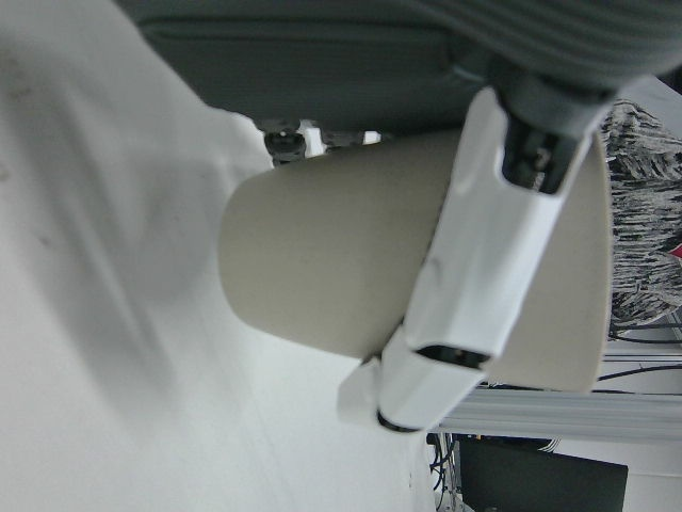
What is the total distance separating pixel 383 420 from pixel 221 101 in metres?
0.074

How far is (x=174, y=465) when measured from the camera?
0.599 feet

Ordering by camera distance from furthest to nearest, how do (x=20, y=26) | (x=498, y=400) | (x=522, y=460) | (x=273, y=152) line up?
(x=522, y=460)
(x=498, y=400)
(x=273, y=152)
(x=20, y=26)

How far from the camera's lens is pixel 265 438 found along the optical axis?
9.97 inches

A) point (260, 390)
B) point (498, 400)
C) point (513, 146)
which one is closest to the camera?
point (513, 146)

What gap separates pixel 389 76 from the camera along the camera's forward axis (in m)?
0.080

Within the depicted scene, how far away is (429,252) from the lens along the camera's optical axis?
0.281 ft

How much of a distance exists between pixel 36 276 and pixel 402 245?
3.84 inches

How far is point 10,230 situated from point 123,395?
0.064 metres

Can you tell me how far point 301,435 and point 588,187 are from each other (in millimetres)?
246

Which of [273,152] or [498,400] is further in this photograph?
[498,400]

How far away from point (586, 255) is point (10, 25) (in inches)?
5.87

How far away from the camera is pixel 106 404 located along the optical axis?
5.99 inches

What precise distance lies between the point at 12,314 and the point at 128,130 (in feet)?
0.237

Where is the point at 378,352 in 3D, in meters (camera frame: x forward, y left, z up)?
(0.118, -0.009, -0.024)

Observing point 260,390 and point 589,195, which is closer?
point 589,195

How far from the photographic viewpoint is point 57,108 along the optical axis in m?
0.140

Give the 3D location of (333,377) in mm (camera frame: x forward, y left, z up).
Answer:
(357, 7, -89)

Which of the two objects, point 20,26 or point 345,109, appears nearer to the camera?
point 345,109

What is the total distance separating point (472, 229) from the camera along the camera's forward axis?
7.6 centimetres

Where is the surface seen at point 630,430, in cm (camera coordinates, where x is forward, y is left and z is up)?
(62.0, -36.3, -22.3)

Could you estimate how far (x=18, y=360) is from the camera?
0.125m

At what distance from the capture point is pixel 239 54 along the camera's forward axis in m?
0.078
